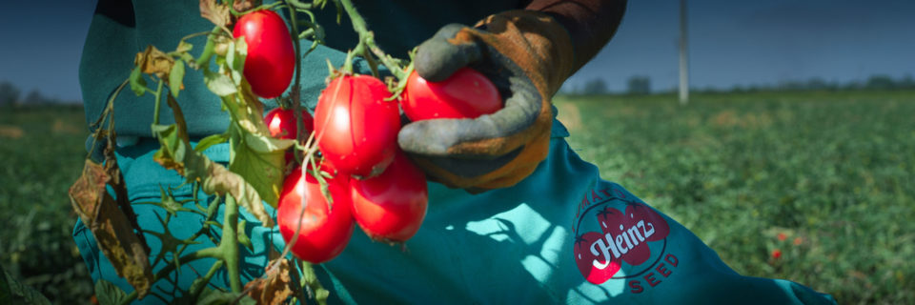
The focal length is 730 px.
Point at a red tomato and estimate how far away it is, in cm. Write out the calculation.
Position in the image: (356, 125)
Edges: (349, 76), (365, 176)
Span in pixels = sqrt((365 - 349)**2 + (176 - 76)**2) = 101 px
True span ~ 6.2 cm
Depth = focal length * true span / span in pixels = 730 * 6.2 / 101 = 44.8 cm
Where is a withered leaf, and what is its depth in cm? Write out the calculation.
Position in the image: (111, 227)
Edges: (83, 168), (146, 294)
Span in pixels = sqrt((146 - 83)**2 + (294 - 168)**2) = 141 px
True span ~ 9.0 cm
Depth = focal length * true span / span in pixels = 730 * 9.0 / 141 = 46.6 cm
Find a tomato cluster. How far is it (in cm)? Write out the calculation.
Position in the image: (352, 144)
Edges: (253, 12), (415, 233)
Span in pixels = sqrt((415 - 253)**2 + (233 - 12)**2) = 274 px
True span ~ 17.5 cm
Depth = focal length * true span / span in pixels = 730 * 17.5 / 274 = 46.6 cm
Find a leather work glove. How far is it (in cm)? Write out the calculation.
Position in the image: (518, 81)
Edges: (451, 186), (537, 12)
Span in pixels = sqrt((537 - 451)**2 + (186 - 12)**2) = 194 px
True span ~ 13.2 cm
Depth = focal length * true span / span in pixels = 730 * 13.2 / 194 = 49.7 cm
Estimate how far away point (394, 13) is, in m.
0.68
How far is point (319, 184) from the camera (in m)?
0.47
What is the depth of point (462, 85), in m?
0.46
